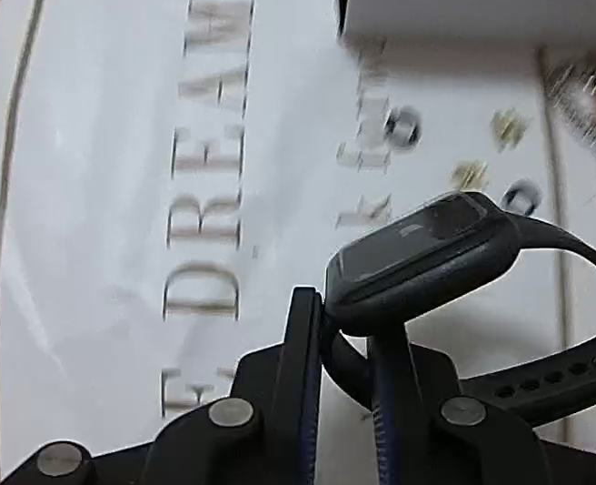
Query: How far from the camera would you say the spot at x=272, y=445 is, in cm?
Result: From the lens, the spot at x=272, y=445 is about 7.8 cm away.
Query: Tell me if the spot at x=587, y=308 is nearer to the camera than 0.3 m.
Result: yes
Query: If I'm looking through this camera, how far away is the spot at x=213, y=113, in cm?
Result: The depth of the spot at x=213, y=113 is 21.4 cm.
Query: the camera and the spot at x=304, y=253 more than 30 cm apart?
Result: no
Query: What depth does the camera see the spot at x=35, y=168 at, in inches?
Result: The spot at x=35, y=168 has a depth from the camera of 8.3 in.
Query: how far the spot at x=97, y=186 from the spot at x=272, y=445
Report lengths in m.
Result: The direct distance between the spot at x=97, y=186 and the spot at x=272, y=445 works out to 0.160 m.
